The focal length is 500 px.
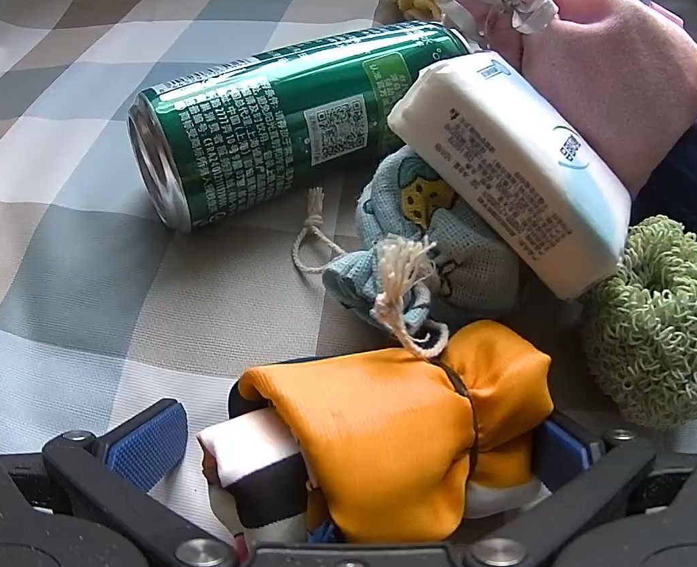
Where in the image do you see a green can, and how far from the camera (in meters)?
(280, 116), 0.168 meters

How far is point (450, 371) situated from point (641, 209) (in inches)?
5.20

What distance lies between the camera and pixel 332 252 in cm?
18.8

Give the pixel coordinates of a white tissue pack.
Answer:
(510,170)

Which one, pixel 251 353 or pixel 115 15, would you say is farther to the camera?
pixel 115 15

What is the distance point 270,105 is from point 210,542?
143 mm

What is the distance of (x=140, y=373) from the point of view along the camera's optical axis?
0.15 metres

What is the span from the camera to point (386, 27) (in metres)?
0.20

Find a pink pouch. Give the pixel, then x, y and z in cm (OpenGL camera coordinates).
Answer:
(604,69), at (8.9, 7.5, -14.8)

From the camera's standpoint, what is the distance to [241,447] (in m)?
0.10

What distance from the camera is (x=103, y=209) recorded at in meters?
0.19

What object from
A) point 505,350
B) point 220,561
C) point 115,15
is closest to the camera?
point 220,561

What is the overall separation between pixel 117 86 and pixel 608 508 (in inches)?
11.69

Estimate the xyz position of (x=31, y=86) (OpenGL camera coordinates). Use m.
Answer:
(-0.203, 0.126, -0.258)

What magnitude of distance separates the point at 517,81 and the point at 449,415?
0.341ft

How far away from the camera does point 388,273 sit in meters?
0.13

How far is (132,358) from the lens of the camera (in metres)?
0.16

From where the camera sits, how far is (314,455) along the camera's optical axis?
0.313 feet

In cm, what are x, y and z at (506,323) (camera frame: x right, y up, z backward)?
(5.6, -1.4, -17.3)

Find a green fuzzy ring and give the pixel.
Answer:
[665, 325]

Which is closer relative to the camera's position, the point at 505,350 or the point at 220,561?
the point at 220,561

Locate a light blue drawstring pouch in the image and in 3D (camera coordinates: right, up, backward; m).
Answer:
(415, 250), at (0.018, 0.009, -0.136)
